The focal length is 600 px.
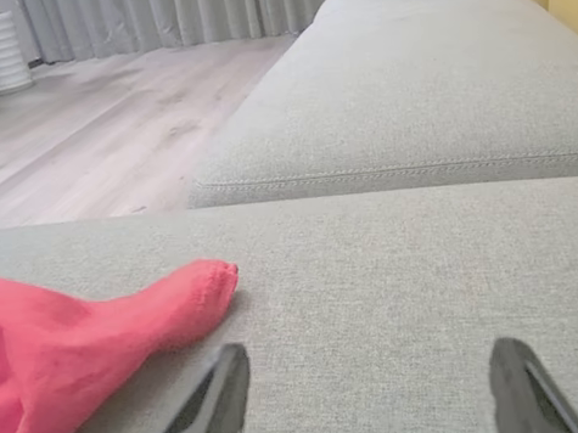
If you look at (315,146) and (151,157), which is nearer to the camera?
(315,146)

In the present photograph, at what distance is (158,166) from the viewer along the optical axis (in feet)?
6.173

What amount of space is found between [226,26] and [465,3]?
278.7 centimetres

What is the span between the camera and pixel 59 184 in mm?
1877

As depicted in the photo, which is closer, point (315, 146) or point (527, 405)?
point (527, 405)

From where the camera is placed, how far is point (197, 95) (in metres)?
2.658

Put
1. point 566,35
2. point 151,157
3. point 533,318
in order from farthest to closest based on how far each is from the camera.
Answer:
point 151,157 > point 566,35 > point 533,318

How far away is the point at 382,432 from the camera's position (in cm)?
21.8

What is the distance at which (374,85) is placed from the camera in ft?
2.492

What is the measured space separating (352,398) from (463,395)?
4.5cm

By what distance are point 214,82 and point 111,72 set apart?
0.903m

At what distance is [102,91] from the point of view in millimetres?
3010

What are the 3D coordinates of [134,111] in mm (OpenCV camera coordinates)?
(-599, -404, 2544)

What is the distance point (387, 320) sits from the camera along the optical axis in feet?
0.919

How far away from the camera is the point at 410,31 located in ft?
3.445

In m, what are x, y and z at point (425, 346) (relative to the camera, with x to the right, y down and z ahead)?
(0.061, 0.057, 0.258)

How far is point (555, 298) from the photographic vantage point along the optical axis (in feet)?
0.893

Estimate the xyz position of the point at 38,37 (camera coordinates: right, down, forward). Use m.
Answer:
(-1.532, -1.090, 4.106)

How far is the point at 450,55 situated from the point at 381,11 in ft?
1.754

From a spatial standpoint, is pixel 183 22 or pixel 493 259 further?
pixel 183 22

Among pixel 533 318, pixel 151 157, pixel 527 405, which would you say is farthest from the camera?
pixel 151 157

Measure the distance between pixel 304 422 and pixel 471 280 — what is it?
12.3 cm

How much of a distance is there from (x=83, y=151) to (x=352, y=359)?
2047 millimetres
